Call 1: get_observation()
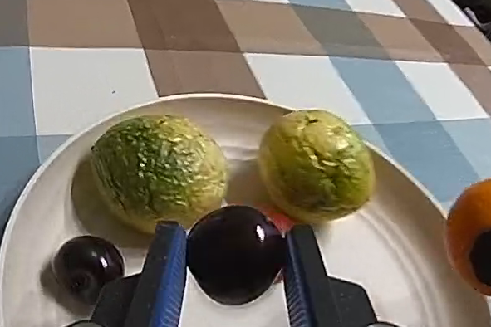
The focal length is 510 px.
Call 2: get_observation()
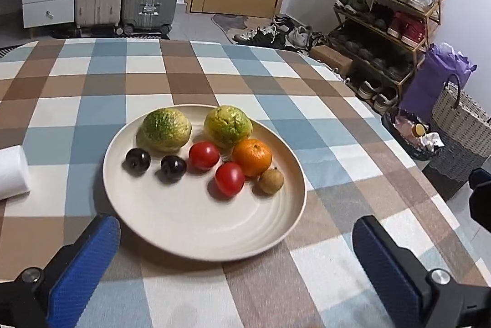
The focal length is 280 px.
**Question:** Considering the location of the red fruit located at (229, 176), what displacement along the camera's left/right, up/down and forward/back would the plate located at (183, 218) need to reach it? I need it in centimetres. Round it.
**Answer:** right: 5 / up: 4 / forward: 2

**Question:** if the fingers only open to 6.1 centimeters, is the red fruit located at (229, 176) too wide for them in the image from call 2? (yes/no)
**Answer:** No.

